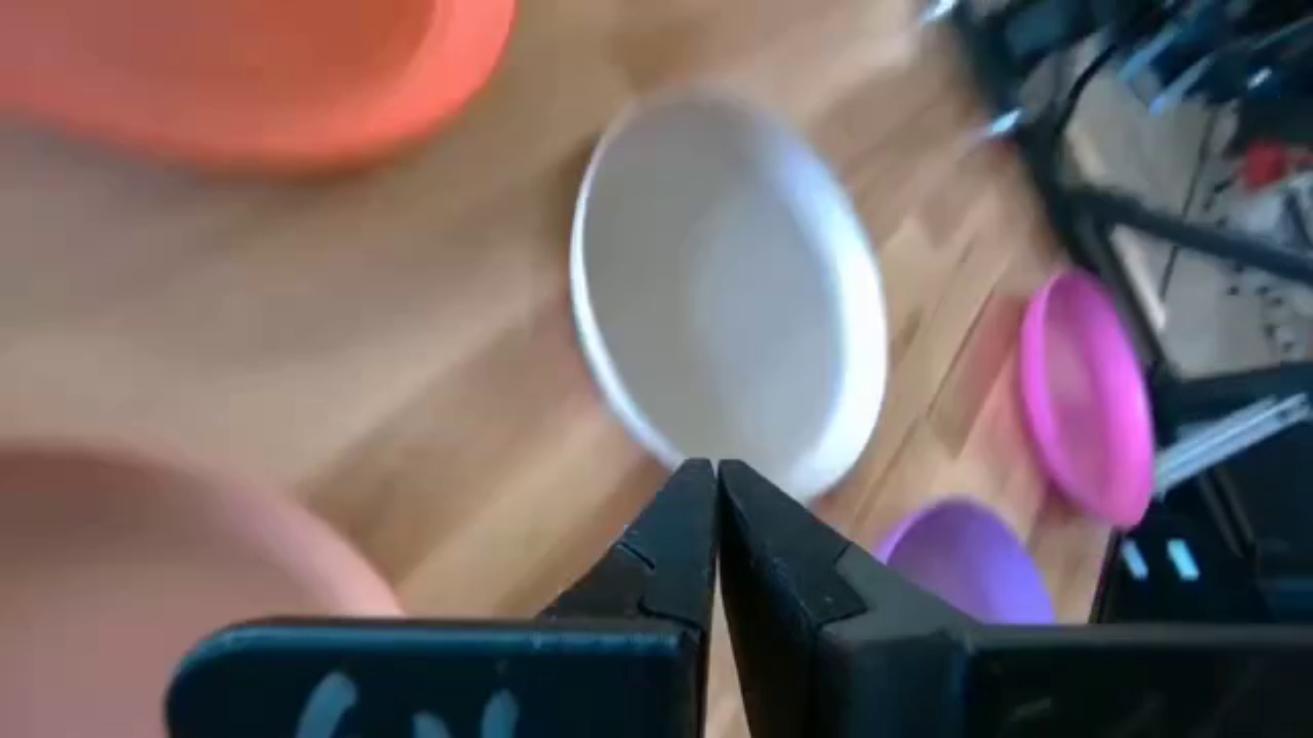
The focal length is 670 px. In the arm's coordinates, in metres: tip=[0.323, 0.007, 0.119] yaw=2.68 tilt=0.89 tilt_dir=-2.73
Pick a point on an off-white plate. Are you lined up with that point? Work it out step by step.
Off-white plate: at (727, 294)
Spot straight below the gripper: (439, 529)
Offset right in the picture ≈ 0.123 m
Offset up in the picture ≈ 0.110 m
Picture right, in the arm's axes = (cos(yaw), sin(yaw)) = (cos(2.68), sin(2.68)) = (-0.895, 0.445)
Picture up, in the arm's axes = (-sin(yaw), cos(yaw)) = (-0.445, -0.895)
Move = offset right · picture right + offset up · picture up = 0.123 · (-0.895, 0.445) + 0.110 · (-0.445, -0.895) = (-0.159, -0.044) m
New position = tip + move = (0.323, 0.007) + (-0.159, -0.044) = (0.164, -0.037) m
Length of the move = √((-0.159)² + (-0.044)²) = 0.165 m
Lined up (within 0.02 m)? 0.165 ≥ 0.02, so no
